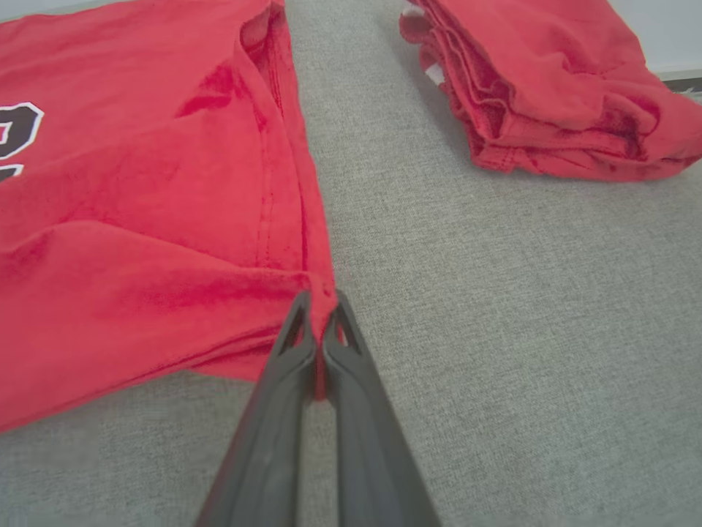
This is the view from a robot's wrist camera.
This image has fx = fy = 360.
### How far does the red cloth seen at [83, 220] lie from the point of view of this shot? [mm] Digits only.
150

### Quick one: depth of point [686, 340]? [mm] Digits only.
164

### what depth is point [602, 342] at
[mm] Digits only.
159

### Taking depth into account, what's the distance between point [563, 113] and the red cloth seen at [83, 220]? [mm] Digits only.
216

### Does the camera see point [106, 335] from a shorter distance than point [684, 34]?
yes

